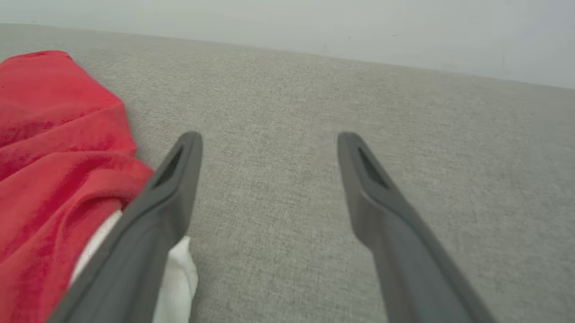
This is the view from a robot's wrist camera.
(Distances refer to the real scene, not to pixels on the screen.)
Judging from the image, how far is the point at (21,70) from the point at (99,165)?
0.192m.
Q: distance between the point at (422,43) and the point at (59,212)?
0.531m.
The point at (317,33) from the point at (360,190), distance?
0.520m.
